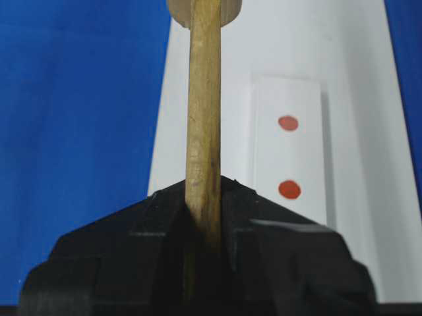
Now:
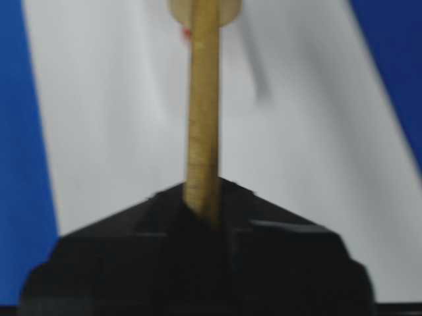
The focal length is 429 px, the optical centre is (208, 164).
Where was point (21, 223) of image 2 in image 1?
out of view
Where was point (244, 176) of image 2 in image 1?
out of view
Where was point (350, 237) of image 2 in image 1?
out of view
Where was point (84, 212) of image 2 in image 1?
out of view
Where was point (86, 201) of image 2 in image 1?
out of view
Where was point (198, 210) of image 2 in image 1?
moved
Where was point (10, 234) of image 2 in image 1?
out of view
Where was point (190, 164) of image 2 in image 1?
moved
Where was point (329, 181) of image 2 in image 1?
out of view
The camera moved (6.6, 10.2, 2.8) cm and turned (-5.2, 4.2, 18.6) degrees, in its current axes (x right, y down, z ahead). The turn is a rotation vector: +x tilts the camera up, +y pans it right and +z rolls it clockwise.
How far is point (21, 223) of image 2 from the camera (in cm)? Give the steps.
Same point in image 1: out of view, so can't triangulate
Depth ≈ 28.7 cm
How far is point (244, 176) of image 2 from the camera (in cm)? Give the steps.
Same point in image 1: out of view, so can't triangulate
Depth ≈ 28.5 cm
